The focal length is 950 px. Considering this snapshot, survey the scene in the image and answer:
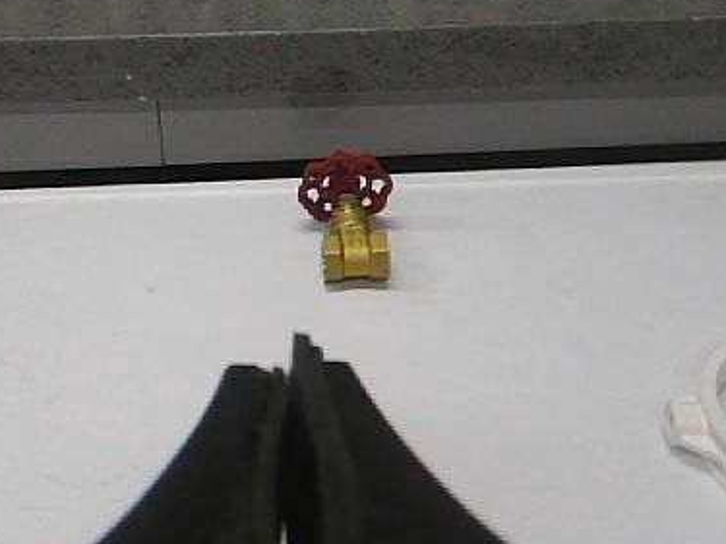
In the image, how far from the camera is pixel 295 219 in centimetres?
54.8

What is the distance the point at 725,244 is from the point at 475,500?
239 millimetres

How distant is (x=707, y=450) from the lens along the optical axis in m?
0.385

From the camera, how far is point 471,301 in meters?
0.484

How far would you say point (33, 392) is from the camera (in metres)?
0.417

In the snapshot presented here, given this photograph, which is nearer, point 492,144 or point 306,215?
point 306,215

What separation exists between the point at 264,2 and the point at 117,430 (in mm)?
291

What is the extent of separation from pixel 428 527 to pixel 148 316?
0.400 meters

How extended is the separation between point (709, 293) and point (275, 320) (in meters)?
0.216

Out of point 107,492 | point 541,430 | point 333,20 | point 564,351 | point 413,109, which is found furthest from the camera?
point 413,109

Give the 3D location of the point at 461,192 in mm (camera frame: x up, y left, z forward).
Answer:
(48, -59, 576)

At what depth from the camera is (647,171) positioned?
0.601m

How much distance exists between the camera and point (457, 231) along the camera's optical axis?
53.8 centimetres

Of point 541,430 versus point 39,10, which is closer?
point 541,430

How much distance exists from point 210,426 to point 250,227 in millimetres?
440

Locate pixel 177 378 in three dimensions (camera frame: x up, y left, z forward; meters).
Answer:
(-0.048, 0.084, 0.427)

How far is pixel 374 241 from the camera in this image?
1.596 feet

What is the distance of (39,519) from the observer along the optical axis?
0.358 m

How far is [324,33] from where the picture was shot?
53.4 cm

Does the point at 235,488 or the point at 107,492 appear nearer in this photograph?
the point at 235,488

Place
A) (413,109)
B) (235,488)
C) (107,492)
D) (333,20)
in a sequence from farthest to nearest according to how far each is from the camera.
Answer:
(413,109)
(333,20)
(107,492)
(235,488)

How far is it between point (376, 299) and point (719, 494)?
177 mm

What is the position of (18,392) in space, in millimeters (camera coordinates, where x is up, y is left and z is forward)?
(-53, 153, 416)
